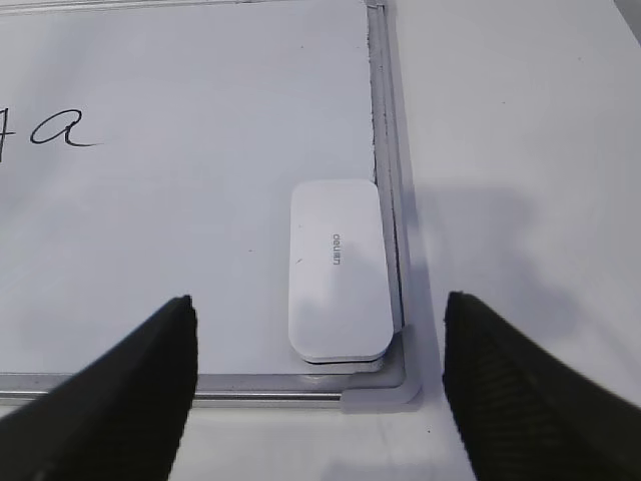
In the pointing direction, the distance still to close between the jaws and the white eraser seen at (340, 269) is 6.8 inches.
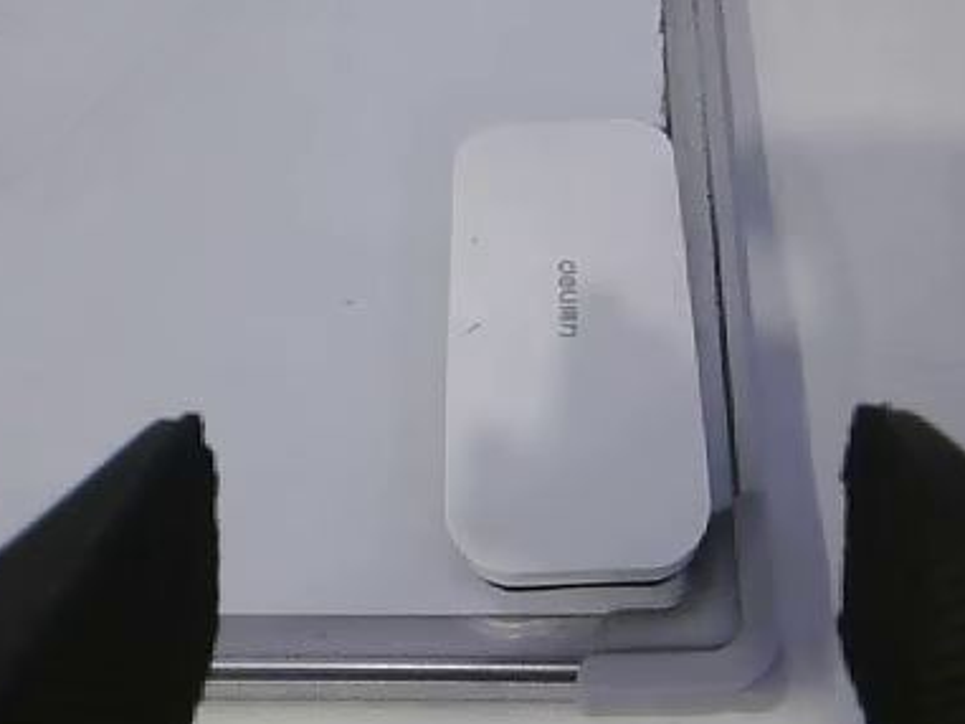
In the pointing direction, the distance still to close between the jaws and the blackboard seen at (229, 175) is 10.2 inches.
